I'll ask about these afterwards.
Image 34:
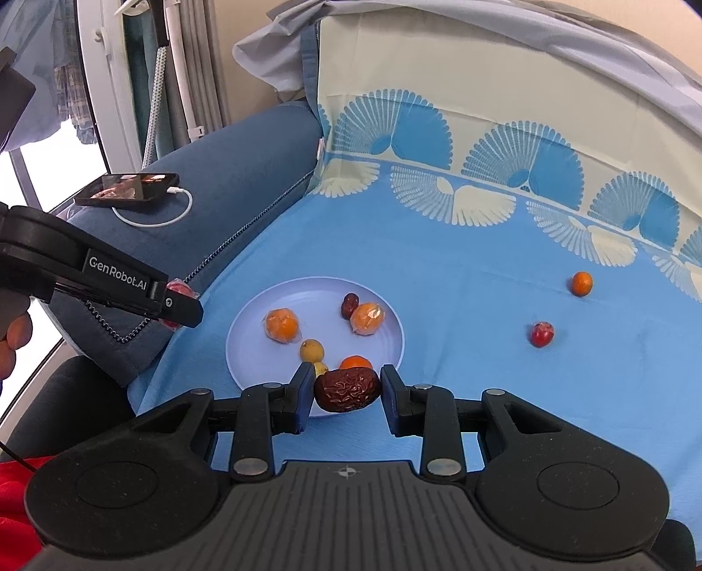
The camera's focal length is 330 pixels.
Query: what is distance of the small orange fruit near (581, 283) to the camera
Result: approximately 39.8 cm
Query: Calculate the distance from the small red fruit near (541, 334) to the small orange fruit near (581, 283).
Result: approximately 13.6 cm
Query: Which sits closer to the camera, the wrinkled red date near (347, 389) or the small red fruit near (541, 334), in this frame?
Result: the wrinkled red date
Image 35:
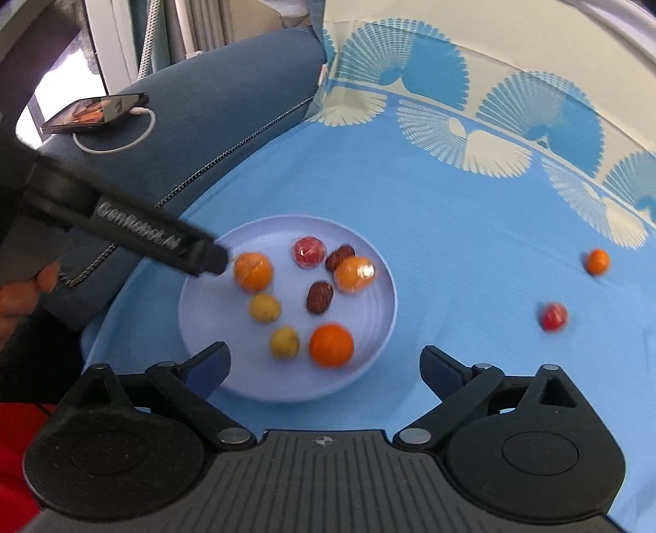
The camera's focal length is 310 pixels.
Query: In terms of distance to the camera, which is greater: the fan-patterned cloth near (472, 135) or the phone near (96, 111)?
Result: the fan-patterned cloth
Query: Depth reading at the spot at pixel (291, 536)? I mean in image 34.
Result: approximately 3.9 cm
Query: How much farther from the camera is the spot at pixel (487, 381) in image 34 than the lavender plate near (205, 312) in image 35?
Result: 5.6 cm
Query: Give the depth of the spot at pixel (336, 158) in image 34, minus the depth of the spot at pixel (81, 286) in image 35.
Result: 44.5 cm
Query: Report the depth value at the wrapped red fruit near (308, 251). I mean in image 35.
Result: approximately 29.8 cm
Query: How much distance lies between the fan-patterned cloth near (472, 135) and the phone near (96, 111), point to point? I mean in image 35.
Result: approximately 58.2 cm
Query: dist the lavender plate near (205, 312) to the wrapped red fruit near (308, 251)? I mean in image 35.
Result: approximately 11.5 cm
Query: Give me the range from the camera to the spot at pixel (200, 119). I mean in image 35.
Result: approximately 32.5 cm
